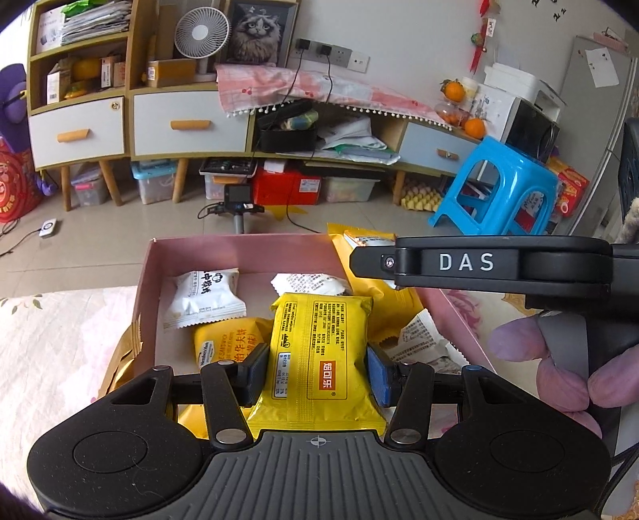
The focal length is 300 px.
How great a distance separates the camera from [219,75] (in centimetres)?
70.8

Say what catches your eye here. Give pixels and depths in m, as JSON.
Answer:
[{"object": "white pack", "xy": [206, 298], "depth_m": 0.208}, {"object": "pink box", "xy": [240, 250], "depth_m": 0.266}, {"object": "yellow pack", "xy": [320, 356], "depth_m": 0.132}]

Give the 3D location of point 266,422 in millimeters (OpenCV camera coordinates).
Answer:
(-23, 62, 115)

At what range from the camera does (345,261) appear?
0.277m

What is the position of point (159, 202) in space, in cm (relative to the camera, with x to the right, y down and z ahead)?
(-56.5, -26.3, 92.3)

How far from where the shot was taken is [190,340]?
215mm

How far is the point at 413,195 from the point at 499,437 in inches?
53.02

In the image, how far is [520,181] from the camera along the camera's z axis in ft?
2.586

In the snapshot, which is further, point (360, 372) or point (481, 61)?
point (481, 61)

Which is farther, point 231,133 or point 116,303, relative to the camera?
point 231,133

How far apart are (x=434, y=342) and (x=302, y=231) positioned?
776 millimetres

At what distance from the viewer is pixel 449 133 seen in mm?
1010

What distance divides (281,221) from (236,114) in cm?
38.0

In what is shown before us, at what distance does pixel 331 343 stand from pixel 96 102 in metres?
0.953

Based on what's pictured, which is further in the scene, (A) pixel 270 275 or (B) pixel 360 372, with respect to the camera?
(A) pixel 270 275

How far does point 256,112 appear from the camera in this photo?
31.24 inches

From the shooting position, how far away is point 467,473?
4.4 centimetres

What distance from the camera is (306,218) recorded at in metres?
1.013
